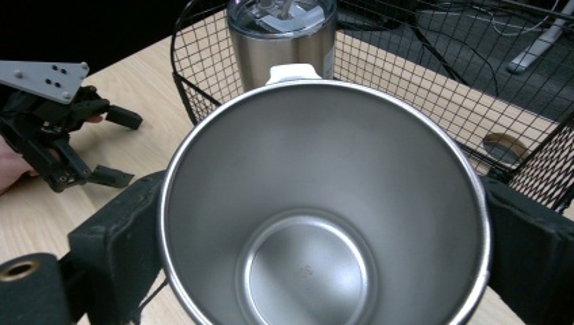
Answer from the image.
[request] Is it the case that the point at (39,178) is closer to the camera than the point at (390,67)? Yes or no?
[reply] yes
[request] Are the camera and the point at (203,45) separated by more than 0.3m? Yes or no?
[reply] yes
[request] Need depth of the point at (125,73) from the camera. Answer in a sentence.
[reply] In this image, the depth of the point at (125,73) is roughly 0.482m.
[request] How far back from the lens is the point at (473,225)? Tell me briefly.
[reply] The point at (473,225) sits 0.072m from the camera.
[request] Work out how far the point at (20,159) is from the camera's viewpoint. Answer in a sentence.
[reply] From where the picture was taken, the point at (20,159) is about 0.310m away.
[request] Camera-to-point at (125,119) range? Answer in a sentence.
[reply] The estimated depth of the point at (125,119) from the camera is 0.384m.
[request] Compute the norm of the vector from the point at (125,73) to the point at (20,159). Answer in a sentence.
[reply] Measured in 3D, the distance from the point at (125,73) to the point at (20,159) is 0.224m.
